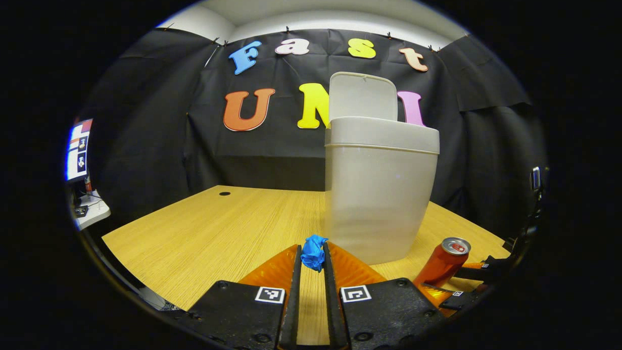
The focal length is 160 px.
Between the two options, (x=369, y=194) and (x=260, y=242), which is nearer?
(x=369, y=194)

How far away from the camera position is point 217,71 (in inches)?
27.95

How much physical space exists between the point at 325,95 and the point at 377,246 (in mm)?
790

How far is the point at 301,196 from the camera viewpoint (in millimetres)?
678

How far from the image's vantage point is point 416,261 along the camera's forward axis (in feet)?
0.762

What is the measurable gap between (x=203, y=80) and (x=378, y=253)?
1.297 metres

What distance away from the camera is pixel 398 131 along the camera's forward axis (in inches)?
7.43

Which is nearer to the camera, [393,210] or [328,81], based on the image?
[393,210]

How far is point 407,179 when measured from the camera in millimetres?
204

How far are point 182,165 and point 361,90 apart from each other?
987 millimetres

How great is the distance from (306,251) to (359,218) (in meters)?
0.126

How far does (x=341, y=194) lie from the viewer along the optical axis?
0.726 feet

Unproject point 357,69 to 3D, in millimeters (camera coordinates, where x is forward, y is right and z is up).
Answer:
(709, 265, 685)

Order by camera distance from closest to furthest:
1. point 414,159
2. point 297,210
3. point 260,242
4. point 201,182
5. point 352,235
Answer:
point 414,159 → point 352,235 → point 260,242 → point 297,210 → point 201,182

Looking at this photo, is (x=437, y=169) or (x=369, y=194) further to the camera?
(x=437, y=169)

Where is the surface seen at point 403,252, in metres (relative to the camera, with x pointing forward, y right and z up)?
(0.242, 0.181, -0.170)

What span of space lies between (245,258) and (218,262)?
0.058 metres

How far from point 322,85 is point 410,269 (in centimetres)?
92.3

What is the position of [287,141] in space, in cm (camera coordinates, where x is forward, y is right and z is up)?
(77.5, -11.7, 19.0)

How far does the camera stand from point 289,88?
0.740 meters

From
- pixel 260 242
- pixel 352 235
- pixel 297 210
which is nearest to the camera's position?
pixel 352 235

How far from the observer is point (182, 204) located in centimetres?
45.8

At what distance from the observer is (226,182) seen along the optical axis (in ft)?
2.669
